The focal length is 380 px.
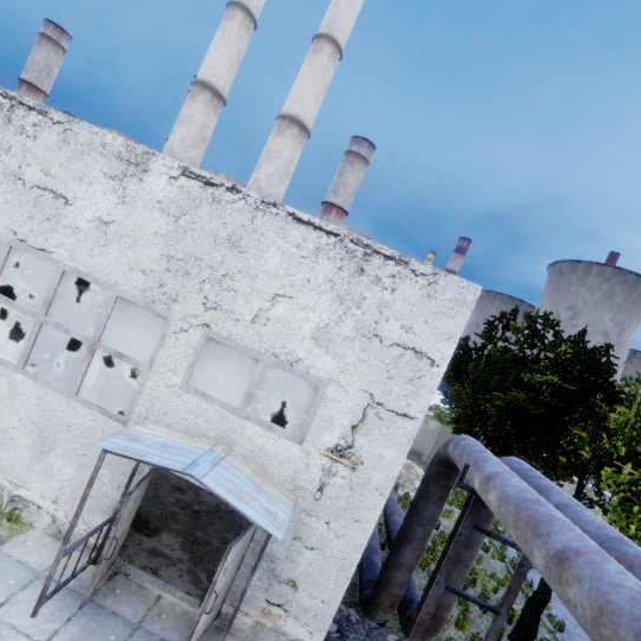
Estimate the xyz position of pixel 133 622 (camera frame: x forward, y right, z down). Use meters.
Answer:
(6.59, -3.31, 5.37)

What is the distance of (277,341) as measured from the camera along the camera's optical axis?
7.35m

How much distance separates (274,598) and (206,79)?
1245 inches

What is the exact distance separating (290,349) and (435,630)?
621cm

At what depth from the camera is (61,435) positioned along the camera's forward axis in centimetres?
769

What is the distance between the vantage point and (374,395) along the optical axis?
7.13 metres

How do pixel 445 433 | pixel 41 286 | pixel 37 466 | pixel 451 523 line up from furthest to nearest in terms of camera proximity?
pixel 445 433 → pixel 41 286 → pixel 451 523 → pixel 37 466

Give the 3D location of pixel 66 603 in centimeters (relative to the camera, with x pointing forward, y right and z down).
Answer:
(642, -439, 489)

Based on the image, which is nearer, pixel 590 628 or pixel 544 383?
pixel 590 628

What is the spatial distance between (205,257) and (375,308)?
3.48 m

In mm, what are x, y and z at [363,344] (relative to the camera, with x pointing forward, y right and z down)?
(7190, 816, 464)

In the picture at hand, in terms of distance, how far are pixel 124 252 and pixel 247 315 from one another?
2.86m

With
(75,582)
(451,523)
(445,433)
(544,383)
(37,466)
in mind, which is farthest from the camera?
(445,433)

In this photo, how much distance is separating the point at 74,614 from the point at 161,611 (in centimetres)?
146

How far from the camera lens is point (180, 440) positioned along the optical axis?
6.96m

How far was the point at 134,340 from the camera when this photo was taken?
14.9 m

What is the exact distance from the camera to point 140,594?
284 inches

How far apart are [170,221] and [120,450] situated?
4.36m

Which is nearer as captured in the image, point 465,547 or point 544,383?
point 465,547

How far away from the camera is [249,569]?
7.21 meters

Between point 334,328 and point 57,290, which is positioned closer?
point 334,328

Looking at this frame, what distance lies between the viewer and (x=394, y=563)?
743 cm

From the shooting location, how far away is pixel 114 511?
24.2 feet
